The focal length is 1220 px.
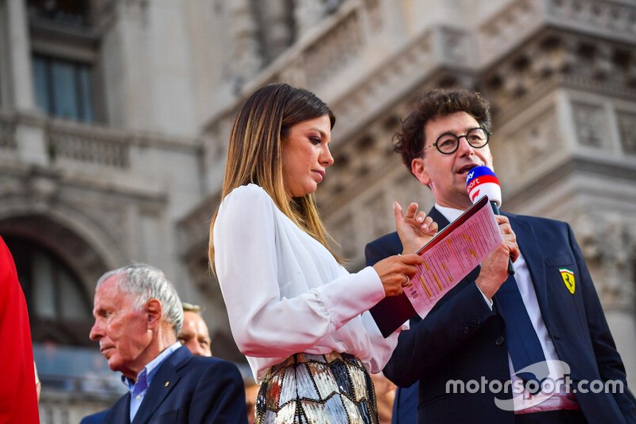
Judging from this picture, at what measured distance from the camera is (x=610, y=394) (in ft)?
11.2

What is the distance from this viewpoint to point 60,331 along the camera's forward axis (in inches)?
560

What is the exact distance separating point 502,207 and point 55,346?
5.55m

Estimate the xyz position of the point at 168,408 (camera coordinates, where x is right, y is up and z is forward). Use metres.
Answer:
(-0.48, -0.63, 3.88)

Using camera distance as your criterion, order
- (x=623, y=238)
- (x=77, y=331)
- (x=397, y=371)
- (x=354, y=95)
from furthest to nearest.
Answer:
1. (x=77, y=331)
2. (x=354, y=95)
3. (x=623, y=238)
4. (x=397, y=371)

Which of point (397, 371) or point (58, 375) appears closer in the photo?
point (397, 371)

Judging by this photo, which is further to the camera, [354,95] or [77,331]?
[77,331]

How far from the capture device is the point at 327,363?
306cm

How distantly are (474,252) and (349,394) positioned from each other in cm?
53

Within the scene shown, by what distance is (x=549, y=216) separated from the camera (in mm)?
10211

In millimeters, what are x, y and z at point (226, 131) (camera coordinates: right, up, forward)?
(-1112, 981, 14852)

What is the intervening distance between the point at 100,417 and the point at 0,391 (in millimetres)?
1708

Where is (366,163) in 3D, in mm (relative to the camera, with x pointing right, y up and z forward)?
(477, 480, 12047)

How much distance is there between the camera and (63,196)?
14.3 m

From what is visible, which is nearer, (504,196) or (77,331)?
(504,196)

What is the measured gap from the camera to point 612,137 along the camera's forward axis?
34.3ft

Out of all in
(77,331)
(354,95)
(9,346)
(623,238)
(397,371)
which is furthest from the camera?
(77,331)

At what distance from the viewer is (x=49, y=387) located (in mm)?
11859

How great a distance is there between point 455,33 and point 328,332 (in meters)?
8.56

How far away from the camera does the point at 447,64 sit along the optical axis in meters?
11.0

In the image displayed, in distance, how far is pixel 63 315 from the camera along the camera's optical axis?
14.5 metres

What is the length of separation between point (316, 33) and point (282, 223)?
10.5 meters

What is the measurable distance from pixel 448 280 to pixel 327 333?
1.39 ft
